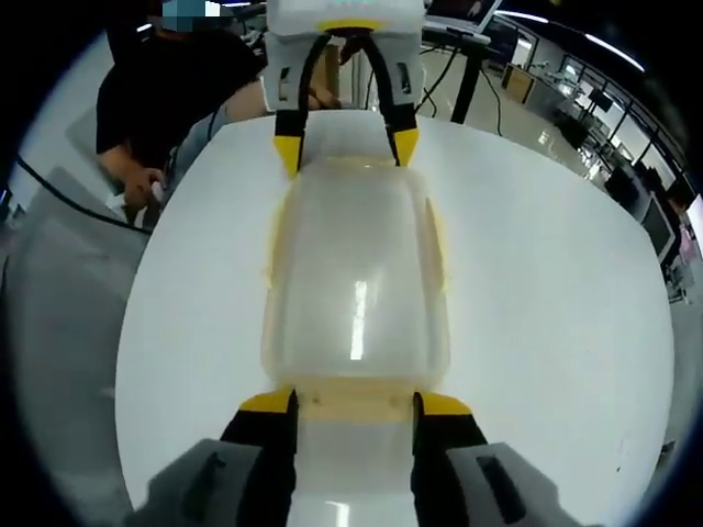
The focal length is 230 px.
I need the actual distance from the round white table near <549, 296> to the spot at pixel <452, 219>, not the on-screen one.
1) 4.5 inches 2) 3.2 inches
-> 1
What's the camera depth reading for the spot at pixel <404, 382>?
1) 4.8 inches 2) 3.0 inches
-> 1
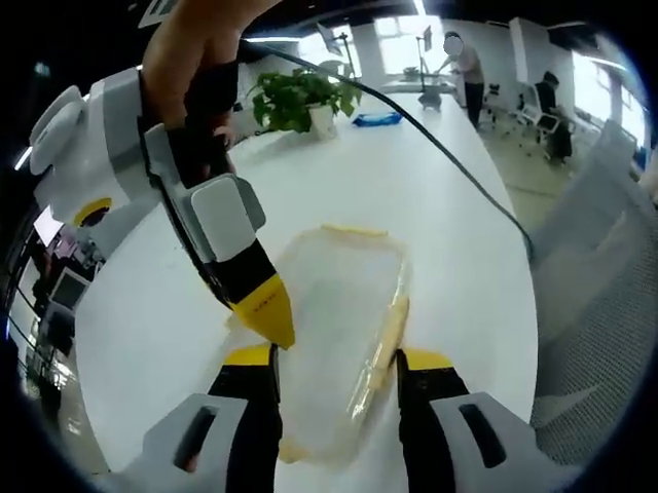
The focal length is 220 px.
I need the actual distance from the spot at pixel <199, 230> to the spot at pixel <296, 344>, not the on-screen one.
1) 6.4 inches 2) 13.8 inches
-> 1
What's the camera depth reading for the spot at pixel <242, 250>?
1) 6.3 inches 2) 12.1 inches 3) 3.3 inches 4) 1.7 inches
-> 3
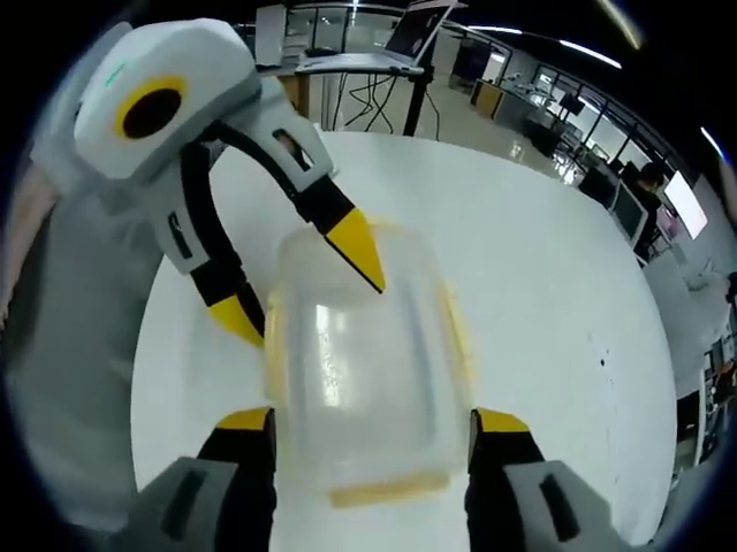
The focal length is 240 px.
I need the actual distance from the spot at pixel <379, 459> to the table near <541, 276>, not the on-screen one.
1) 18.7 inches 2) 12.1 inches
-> 2
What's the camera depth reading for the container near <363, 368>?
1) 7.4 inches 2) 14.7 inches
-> 1
